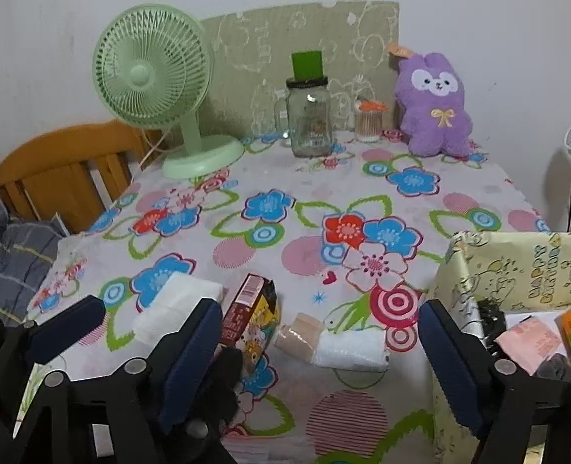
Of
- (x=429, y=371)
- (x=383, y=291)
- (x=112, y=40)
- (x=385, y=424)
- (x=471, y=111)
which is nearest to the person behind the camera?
(x=385, y=424)

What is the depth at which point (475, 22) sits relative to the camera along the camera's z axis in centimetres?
43.7

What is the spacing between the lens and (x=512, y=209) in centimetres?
34.6

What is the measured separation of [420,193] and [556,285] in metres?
0.250

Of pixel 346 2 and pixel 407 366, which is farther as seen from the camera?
pixel 346 2

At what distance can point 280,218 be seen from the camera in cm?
40.4

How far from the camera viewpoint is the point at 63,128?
69.5 cm

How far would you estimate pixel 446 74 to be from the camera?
1.537 ft

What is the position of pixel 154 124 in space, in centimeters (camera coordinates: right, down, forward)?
(-23.0, -18.0, 47.6)

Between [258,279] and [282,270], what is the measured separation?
77 mm

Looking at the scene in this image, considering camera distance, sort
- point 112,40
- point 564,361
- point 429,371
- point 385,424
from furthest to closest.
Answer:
1. point 112,40
2. point 429,371
3. point 385,424
4. point 564,361

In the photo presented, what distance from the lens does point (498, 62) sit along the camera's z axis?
1.561 ft

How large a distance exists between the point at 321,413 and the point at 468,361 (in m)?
0.165

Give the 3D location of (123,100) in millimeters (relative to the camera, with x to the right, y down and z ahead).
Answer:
(-272, -211, 426)

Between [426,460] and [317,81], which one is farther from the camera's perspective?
[317,81]

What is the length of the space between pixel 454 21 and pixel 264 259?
0.592m

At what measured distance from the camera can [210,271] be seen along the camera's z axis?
13.50 inches

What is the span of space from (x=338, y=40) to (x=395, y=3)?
0.144m

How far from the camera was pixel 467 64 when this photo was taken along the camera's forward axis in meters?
0.499

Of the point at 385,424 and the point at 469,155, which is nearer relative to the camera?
the point at 385,424

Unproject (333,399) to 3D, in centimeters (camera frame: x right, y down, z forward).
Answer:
(3.3, 12.8, 20.8)

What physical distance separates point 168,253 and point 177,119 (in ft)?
0.773

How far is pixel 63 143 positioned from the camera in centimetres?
70.6
